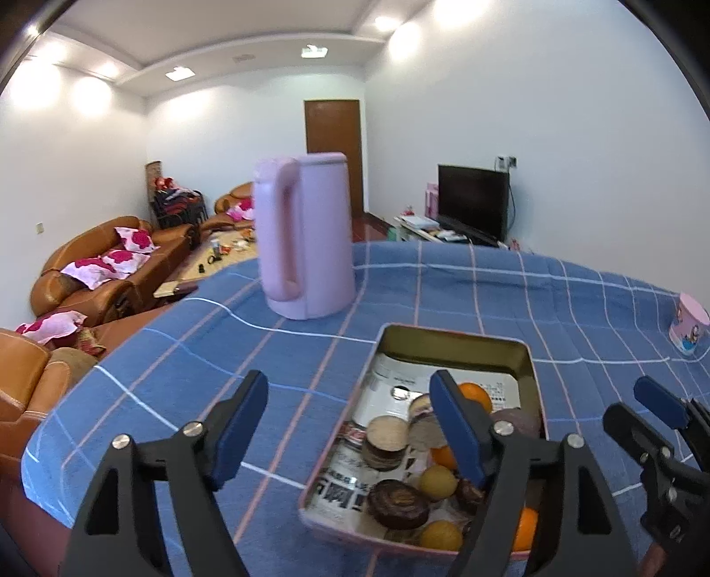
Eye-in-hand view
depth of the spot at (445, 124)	187 centimeters
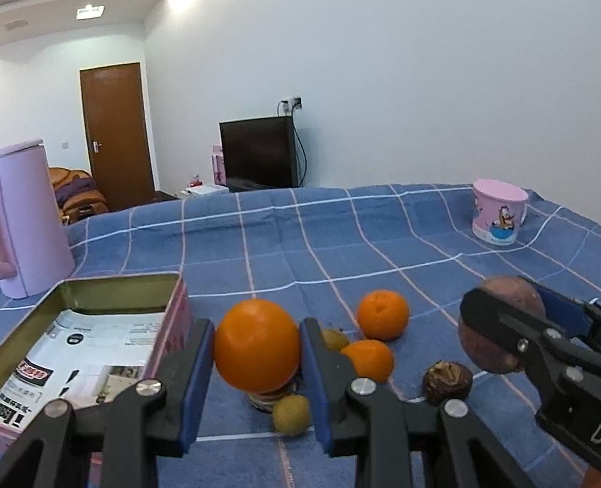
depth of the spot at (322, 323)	28 centimeters
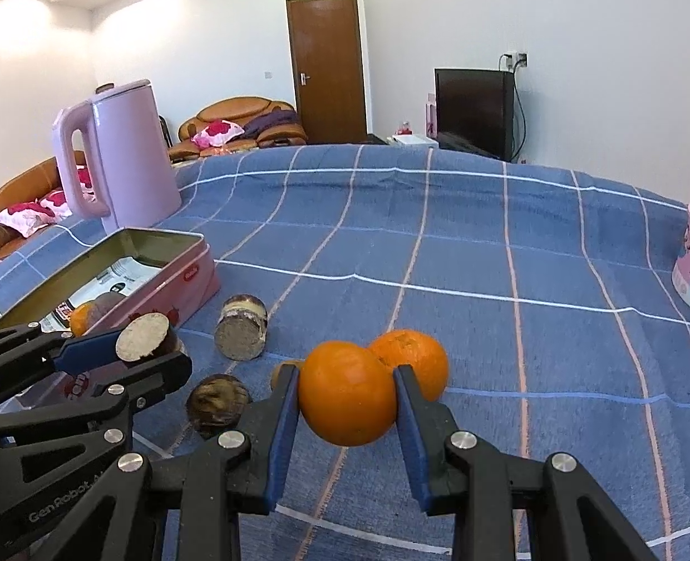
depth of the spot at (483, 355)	20 centimeters
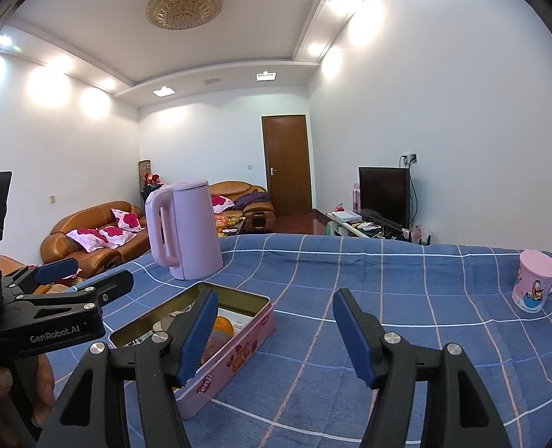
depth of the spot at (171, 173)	416 centimeters
